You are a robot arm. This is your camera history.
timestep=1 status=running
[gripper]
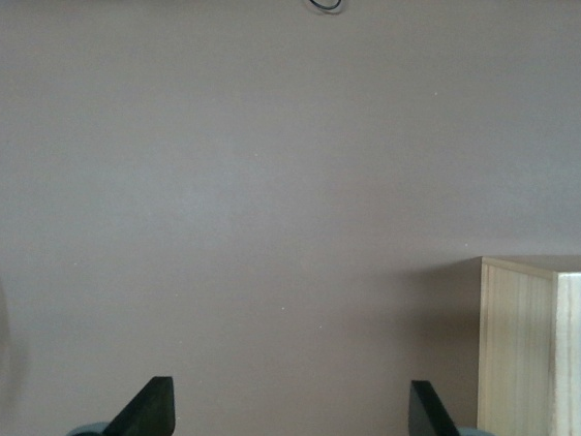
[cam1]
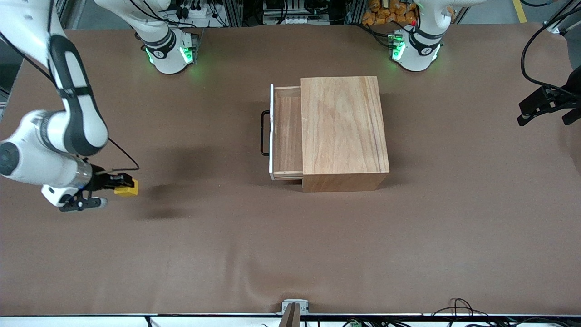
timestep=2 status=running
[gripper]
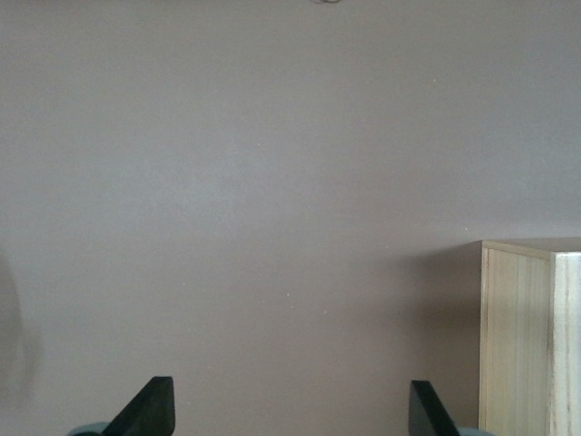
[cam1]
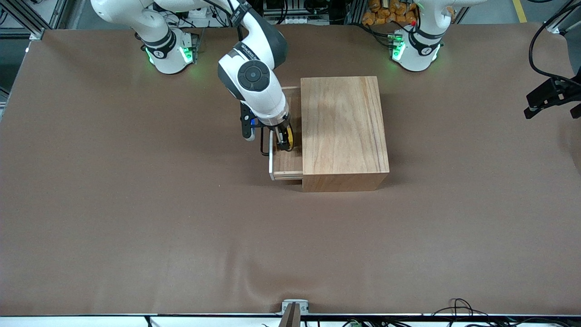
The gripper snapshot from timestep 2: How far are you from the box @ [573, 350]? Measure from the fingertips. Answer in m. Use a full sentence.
The box @ [573, 350] lies roughly 0.391 meters from the fingertips.
